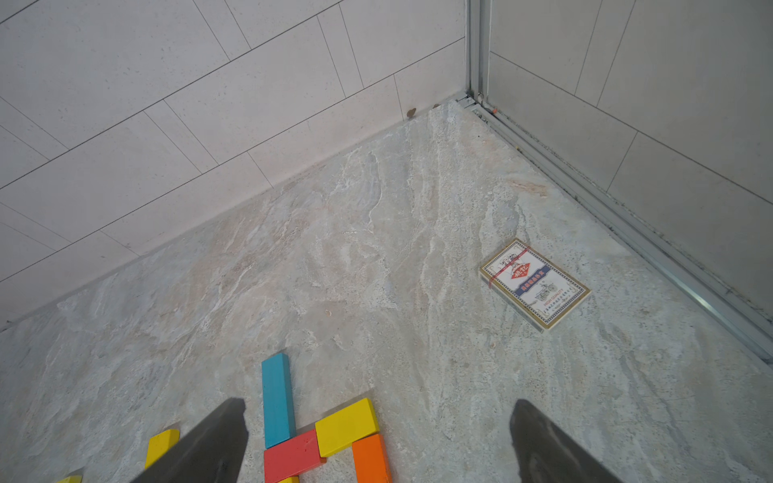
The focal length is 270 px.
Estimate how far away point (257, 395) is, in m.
0.336
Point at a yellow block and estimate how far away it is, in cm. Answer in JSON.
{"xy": [352, 423], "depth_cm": 27.2}
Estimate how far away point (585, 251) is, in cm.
30.1
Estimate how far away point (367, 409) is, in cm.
27.5
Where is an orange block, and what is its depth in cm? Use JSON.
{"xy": [371, 461], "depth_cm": 25.1}
